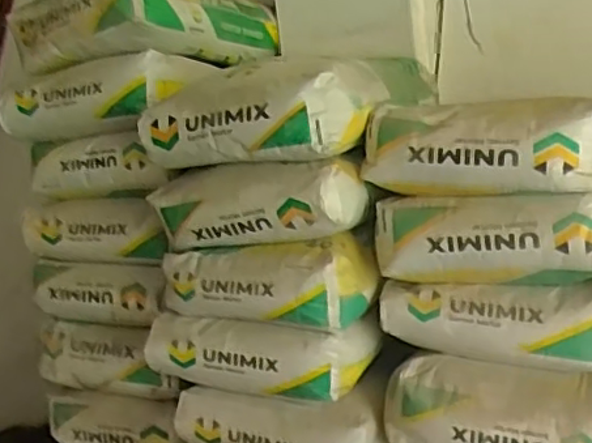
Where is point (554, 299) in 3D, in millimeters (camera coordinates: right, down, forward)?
(364, 110, 1033)

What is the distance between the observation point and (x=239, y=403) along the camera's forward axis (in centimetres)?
119.8

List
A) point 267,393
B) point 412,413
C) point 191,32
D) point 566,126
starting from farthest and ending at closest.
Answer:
point 191,32, point 267,393, point 412,413, point 566,126

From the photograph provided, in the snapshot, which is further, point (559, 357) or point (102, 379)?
point (102, 379)

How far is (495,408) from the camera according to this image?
103.4cm

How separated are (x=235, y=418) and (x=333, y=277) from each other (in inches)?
11.77

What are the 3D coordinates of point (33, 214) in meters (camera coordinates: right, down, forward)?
(-0.525, -0.013, 1.448)

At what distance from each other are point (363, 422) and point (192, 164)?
0.49m

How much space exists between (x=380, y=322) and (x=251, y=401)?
251 mm

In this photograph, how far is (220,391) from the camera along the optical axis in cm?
120.9

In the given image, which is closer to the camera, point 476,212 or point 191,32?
point 476,212

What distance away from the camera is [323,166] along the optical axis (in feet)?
3.63

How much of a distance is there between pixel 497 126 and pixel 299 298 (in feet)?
1.25

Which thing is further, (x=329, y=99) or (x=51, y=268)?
(x=51, y=268)

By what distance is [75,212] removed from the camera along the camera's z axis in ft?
4.71

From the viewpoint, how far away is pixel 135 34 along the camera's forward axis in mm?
1322

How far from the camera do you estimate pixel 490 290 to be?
1.07m

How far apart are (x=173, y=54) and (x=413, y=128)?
0.52m

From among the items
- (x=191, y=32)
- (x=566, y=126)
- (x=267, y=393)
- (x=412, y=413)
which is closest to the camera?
(x=566, y=126)

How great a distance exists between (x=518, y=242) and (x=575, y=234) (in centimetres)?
7.5

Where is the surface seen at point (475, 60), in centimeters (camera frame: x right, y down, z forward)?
(37.0, -33.2, 151.0)

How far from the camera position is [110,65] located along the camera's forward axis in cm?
132.8

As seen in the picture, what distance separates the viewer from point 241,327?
46.37 inches
